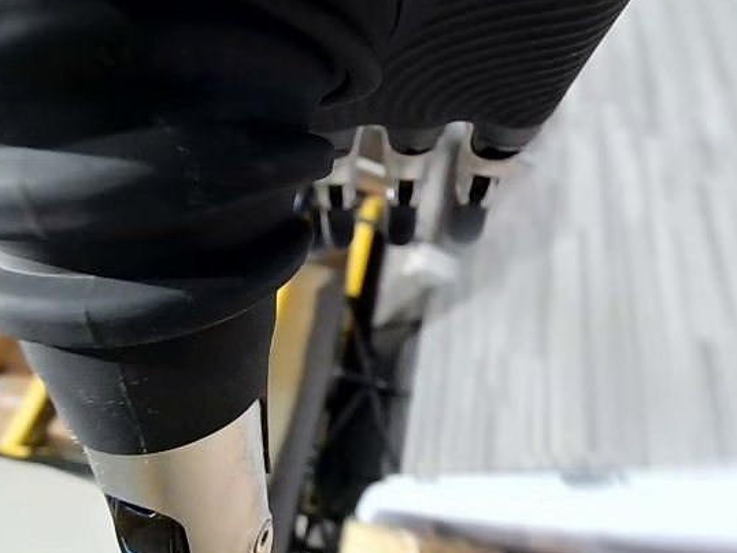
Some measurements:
Does the camera see the spot at pixel [578, 550] from a shorter distance than the spot at pixel [463, 99]? Write 1 for yes and 0 for no. -> 0
What's the distance to the spot at pixel [563, 65] from the camera position? Use mm. No need to be exact. Leave out the unit. -> 77
Q: distance between the spot at pixel [563, 65] and the spot at pixel [186, 326]? Use mm. No need to be exact. Leave out the unit. -> 78
What is the distance between the camera and the spot at pixel [606, 453]? Use mm. No need to be exact. Leave out the unit. -> 773
Please tell me whether the spot at pixel [186, 326] or the spot at pixel [629, 204] is farther from the camera. -> spot at pixel [629, 204]
In this image, is the spot at pixel [260, 271] over 100 mm away from the camera? Write 1 for yes and 0 for no. -> 0
